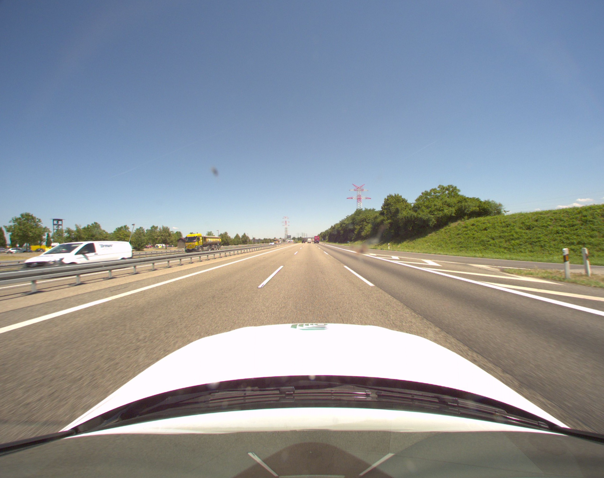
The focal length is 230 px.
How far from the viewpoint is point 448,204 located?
3418 centimetres

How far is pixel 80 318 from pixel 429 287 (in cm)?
898

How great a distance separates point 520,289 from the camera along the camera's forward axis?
6854 millimetres

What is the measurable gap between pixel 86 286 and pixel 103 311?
4396mm

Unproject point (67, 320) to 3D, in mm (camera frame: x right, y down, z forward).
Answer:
(-4685, 1598, 4429)

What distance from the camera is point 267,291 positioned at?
696 centimetres

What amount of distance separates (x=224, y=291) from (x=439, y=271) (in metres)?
9.64

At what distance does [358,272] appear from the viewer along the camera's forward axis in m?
10.6

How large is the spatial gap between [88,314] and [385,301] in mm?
6645

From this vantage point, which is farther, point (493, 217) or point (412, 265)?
point (493, 217)

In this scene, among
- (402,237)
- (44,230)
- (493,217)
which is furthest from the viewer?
(44,230)

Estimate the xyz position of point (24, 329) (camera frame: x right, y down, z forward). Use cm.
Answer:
(-498, 161, 400)

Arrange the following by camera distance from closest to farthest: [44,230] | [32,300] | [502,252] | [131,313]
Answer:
1. [131,313]
2. [32,300]
3. [502,252]
4. [44,230]

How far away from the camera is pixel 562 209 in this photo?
70.6 ft

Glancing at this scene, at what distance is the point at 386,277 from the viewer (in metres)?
9.31

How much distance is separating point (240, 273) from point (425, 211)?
3367 centimetres

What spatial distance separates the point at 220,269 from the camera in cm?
1246

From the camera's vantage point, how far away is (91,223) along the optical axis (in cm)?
7243

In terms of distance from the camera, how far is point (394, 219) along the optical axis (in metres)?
44.1

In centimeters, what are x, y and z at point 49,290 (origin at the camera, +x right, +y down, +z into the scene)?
(-861, 173, 756)

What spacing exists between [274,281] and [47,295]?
667cm

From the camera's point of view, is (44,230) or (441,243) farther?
(44,230)

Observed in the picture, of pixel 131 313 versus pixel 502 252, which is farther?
pixel 502 252
